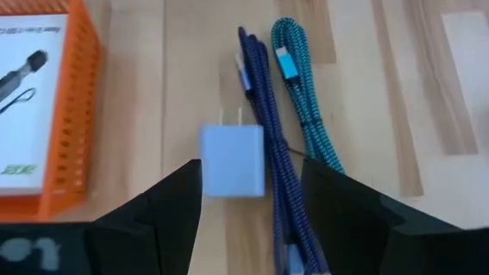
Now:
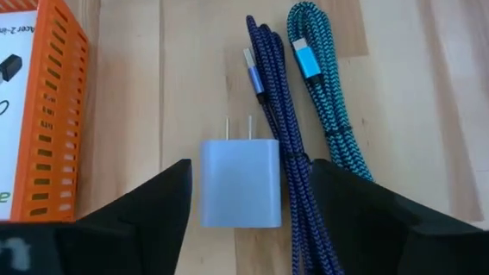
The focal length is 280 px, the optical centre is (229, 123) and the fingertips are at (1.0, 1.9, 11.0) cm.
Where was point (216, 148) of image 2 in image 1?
[211, 132]
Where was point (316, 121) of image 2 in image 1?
[293, 112]
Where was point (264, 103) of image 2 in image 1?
[251, 98]
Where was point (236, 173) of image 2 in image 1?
[228, 153]
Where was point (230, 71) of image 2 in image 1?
[223, 71]
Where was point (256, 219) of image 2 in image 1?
[244, 190]
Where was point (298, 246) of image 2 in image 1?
[279, 222]
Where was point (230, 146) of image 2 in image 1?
[223, 131]
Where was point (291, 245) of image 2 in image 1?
[273, 216]
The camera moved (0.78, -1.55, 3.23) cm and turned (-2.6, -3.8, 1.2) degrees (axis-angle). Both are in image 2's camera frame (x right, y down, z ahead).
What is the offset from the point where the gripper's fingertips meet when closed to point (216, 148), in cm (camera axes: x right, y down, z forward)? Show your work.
In image 1: (211, 132)
Lens distortion: small
Corrected for the turn = (211, 132) rotated by (2.6, 3.8, -1.2) degrees = (230, 119)
Disparity in y = 119 - 148 = -29 px
Pixels from centre = 119 - 123 = -4 px
Depth = (focal length * move down - pixels from centre * move ahead) / disparity = (280 * (-1.55) - (-4) * 3.23) / (-29) = (-434 - (-12.92)) / (-29) = -421.08 / (-29) = 14.5 cm
Right of the camera = (x - centre x) * depth / focal length = (216 - 229) * 14.5 / 280 = -0.7 cm
Down from the camera = (y - centre y) * depth / focal length = (148 - 123) * 14.5 / 280 = 1.3 cm
Offset = (right, down, depth) - fingertips = (-0.7, 1.3, 14.5) - (1.0, 1.9, 11.0) = (-1.7, -0.6, 3.5) cm
Between the fingers? no
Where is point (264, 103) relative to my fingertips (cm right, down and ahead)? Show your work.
In image 1: (251, 98)
Lens distortion: small
Corrected for the turn = (251, 98) rotated by (2.6, 3.8, -1.2) degrees = (269, 84)
Disparity in y = 84 - 103 = -19 px
Pixels from centre = 84 - 123 = -39 px
Depth = (focal length * move down - pixels from centre * move ahead) / disparity = (280 * (-1.55) - (-39) * 3.23) / (-19) = (-434 - (-125.97)) / (-19) = -308.03 / (-19) = 16.2 cm
Right of the camera = (x - centre x) * depth / focal length = (264 - 229) * 16.2 / 280 = 2.0 cm
Down from the camera = (y - centre y) * depth / focal length = (103 - 123) * 16.2 / 280 = -1.2 cm
Offset = (right, down, depth) - fingertips = (2.0, -1.2, 16.2) - (1.0, 1.9, 11.0) = (1.0, -3.1, 5.2) cm
Between the fingers? no
